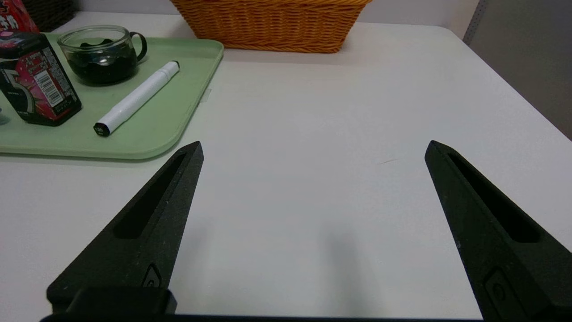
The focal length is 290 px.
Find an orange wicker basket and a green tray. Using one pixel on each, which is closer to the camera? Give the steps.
Orange wicker basket: at (304, 26), depth ≈ 41.0 cm
Green tray: at (148, 134), depth ≈ 28.4 cm
Depths: 28.4 < 41.0
Answer: green tray
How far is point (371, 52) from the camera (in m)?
0.46
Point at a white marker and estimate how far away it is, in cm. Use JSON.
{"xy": [124, 110], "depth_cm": 29.3}
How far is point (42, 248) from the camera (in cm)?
19.3
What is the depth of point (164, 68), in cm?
35.4
